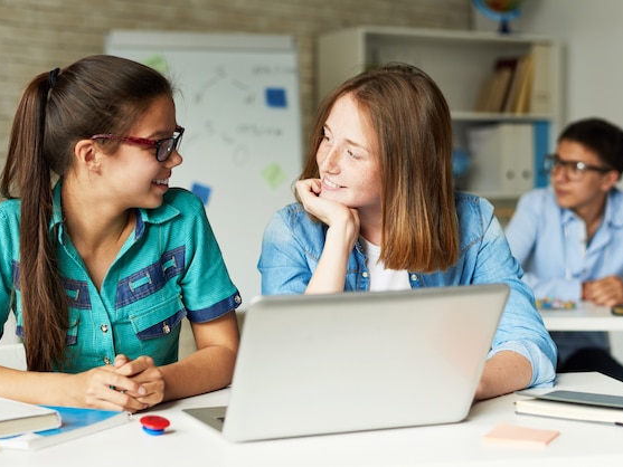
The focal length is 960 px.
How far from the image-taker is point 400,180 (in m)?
1.75

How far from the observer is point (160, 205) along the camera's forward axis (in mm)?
1814

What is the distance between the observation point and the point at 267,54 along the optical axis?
455 cm

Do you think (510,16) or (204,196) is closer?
(204,196)

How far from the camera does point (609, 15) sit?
5.01 m

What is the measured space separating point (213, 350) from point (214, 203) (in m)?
2.69

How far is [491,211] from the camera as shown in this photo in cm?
189

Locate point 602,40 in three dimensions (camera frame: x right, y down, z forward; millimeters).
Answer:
(1540, -1022, 5096)

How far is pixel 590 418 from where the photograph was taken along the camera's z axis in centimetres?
141

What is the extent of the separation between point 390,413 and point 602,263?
2.32 meters

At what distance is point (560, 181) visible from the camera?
11.1 feet

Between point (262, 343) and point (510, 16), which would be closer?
point (262, 343)

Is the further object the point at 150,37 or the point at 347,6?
the point at 347,6

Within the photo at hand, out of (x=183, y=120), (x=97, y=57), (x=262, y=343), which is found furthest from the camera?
(x=183, y=120)

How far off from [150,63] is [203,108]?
0.31m

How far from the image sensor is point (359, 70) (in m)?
4.76

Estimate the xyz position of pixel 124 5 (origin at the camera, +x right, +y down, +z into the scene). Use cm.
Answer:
(-90, -110, 464)

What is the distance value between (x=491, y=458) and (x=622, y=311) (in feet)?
5.20

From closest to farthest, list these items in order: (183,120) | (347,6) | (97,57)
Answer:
(97,57)
(183,120)
(347,6)

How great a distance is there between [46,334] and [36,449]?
447mm

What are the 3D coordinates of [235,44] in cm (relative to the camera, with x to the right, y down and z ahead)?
(-36, -89, 450)

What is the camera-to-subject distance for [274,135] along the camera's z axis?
4.54 m

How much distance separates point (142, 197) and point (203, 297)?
0.76 feet
